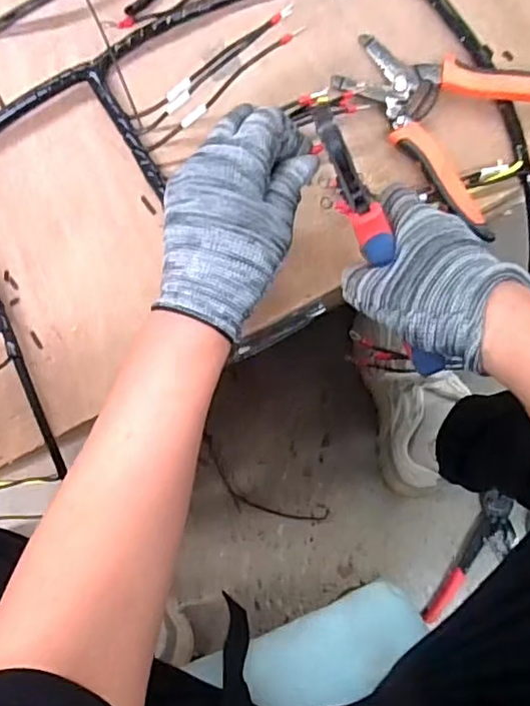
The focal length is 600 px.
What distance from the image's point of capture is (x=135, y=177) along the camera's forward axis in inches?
18.00

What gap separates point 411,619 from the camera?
1.629ft

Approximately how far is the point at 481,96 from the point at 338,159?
0.155 metres

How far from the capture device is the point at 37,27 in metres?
0.466

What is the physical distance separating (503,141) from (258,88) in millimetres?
181

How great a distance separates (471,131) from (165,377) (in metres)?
0.300

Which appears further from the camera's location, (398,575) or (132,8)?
(398,575)

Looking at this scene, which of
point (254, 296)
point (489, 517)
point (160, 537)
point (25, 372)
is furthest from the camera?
point (489, 517)

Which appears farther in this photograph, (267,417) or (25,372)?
(267,417)

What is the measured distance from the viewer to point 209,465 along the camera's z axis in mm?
751

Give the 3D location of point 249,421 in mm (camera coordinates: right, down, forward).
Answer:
(-20, 90, 749)

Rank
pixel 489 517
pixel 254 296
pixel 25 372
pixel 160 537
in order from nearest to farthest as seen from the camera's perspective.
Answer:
pixel 160 537, pixel 254 296, pixel 25 372, pixel 489 517

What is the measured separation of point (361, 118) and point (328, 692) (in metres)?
0.446

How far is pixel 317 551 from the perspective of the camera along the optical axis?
0.744m

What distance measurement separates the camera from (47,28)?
1.527ft

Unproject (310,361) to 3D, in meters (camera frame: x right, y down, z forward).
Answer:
(0.055, 0.014, 0.747)

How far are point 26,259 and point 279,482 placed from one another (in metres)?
0.421

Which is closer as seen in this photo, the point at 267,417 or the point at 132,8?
the point at 132,8

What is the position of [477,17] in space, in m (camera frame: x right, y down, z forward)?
(0.152, -0.238, 0.470)

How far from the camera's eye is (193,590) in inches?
28.97

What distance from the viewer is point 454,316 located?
0.327 metres

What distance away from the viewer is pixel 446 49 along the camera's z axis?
1.506ft

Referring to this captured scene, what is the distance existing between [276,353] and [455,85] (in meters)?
0.369
